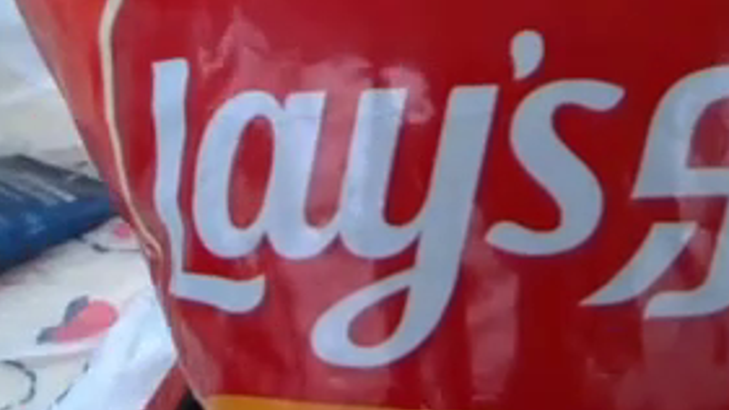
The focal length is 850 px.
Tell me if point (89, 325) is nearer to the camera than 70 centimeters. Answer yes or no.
Yes
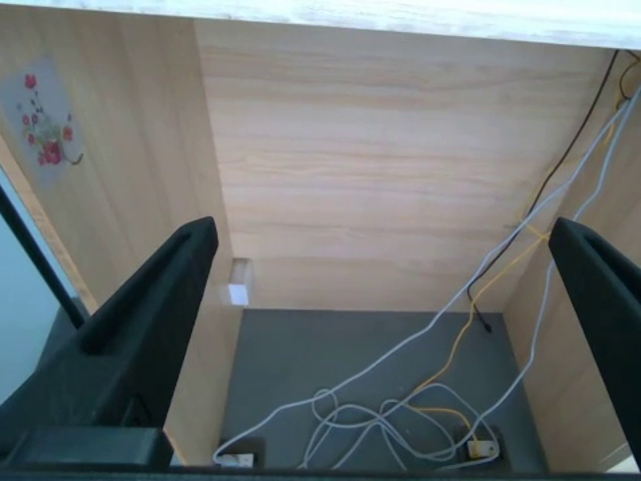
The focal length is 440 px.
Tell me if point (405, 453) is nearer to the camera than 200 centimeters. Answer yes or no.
Yes
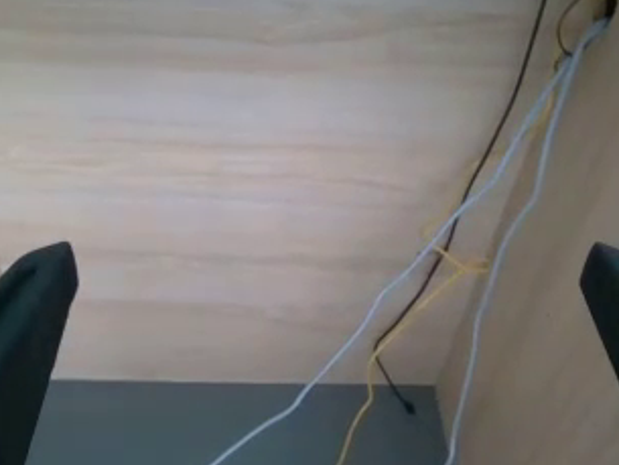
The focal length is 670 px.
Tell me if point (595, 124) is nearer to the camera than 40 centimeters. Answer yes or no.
No
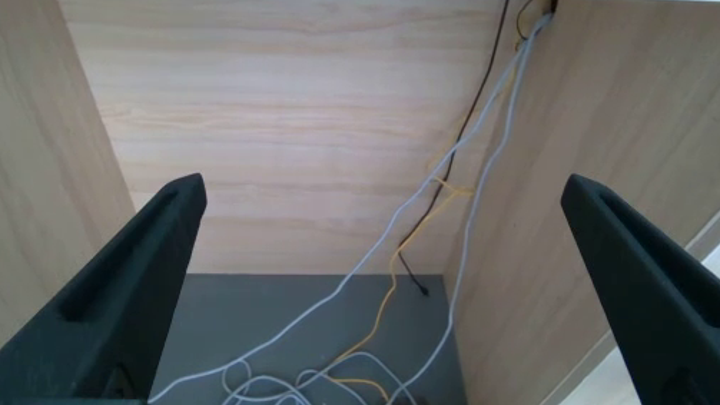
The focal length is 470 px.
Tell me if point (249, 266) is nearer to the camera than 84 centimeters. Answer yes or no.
No
